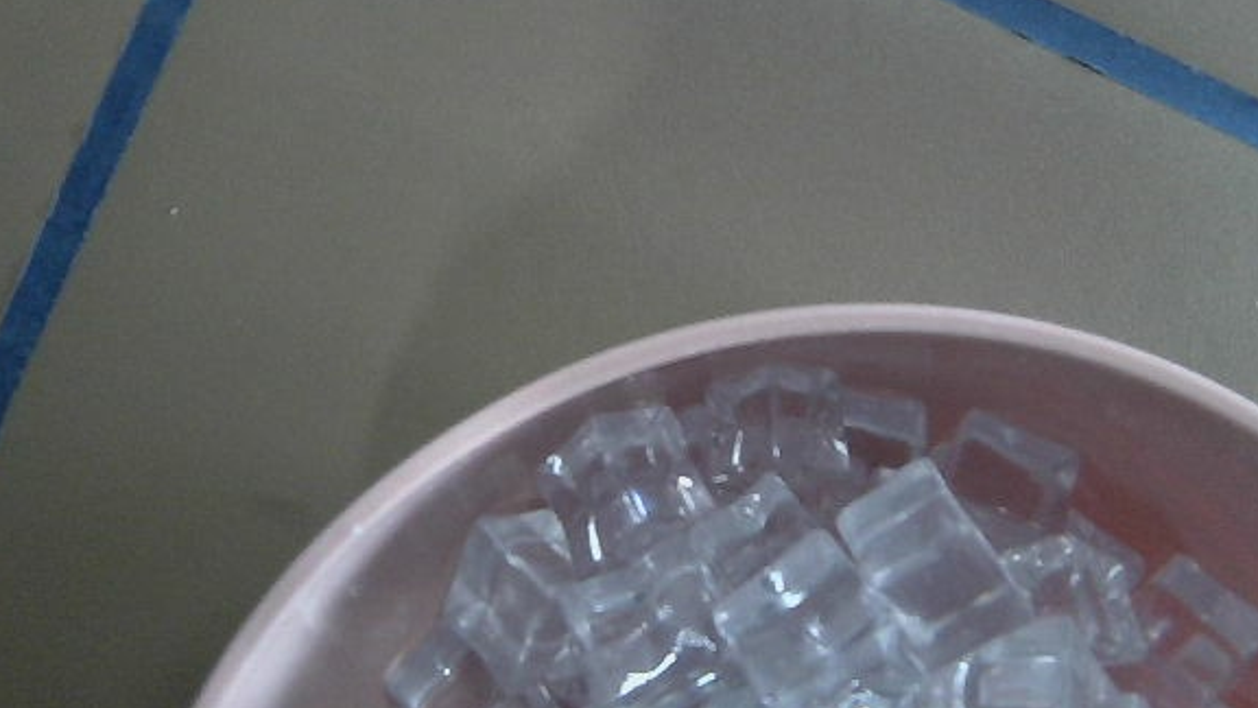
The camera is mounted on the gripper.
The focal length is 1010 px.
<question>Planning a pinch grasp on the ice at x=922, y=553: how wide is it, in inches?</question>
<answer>0.7 inches</answer>
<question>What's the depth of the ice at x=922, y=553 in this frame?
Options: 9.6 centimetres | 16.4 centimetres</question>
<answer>16.4 centimetres</answer>
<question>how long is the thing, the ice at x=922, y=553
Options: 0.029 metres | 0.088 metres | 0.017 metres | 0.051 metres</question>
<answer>0.029 metres</answer>
